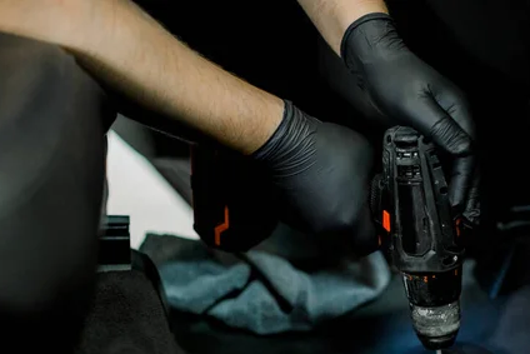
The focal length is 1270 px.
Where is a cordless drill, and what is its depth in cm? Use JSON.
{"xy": [429, 289], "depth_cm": 110.9}
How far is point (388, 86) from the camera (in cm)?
113.9
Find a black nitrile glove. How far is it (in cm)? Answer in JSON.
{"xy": [414, 99], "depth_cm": 112.5}
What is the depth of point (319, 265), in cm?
145.6
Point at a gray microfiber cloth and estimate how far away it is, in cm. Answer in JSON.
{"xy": [260, 284], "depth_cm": 141.5}
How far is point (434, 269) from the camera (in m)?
1.088
